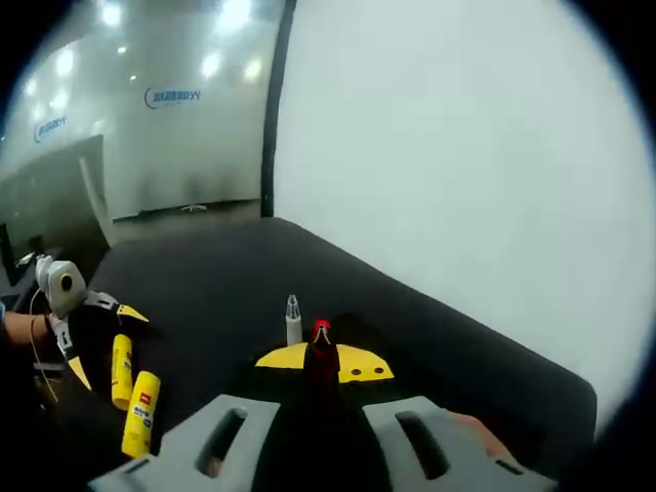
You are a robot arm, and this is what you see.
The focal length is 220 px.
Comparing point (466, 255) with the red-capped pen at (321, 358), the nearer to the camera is the red-capped pen at (321, 358).
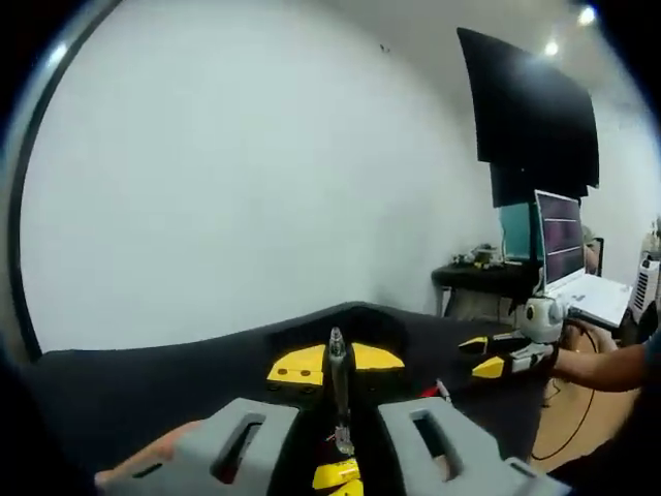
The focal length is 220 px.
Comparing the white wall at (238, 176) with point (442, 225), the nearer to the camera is the white wall at (238, 176).
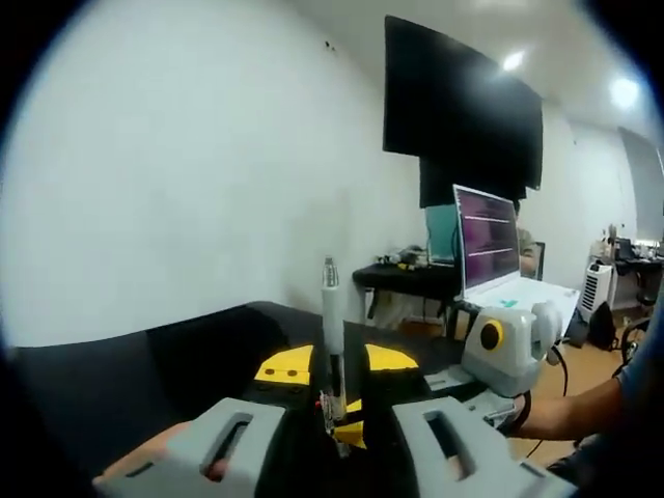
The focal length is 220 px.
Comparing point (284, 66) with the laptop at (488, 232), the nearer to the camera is the laptop at (488, 232).
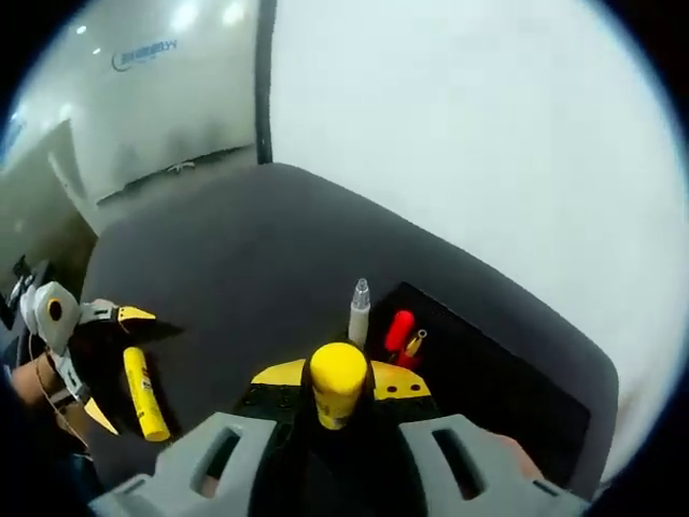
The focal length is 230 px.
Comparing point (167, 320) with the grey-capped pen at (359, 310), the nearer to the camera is the grey-capped pen at (359, 310).
